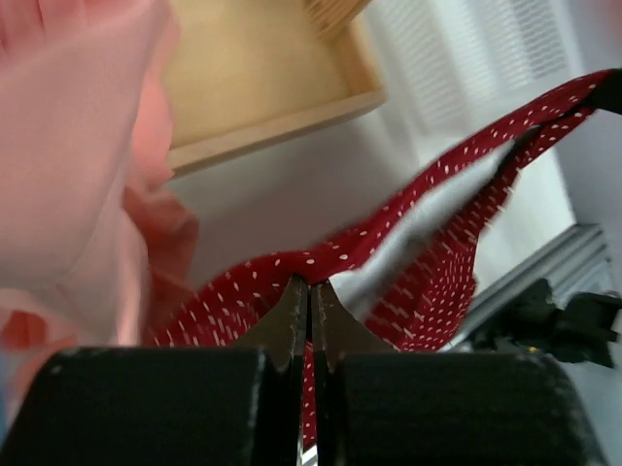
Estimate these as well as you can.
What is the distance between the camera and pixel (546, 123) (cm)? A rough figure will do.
26 cm, roughly.
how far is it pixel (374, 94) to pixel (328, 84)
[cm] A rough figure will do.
About 6 cm.
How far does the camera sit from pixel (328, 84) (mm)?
455 mm, roughly.
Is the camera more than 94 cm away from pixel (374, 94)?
nope
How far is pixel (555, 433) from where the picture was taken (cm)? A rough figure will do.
The camera is 3 cm from pixel (555, 433).
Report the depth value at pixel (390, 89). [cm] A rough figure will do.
Maybe 51 cm.
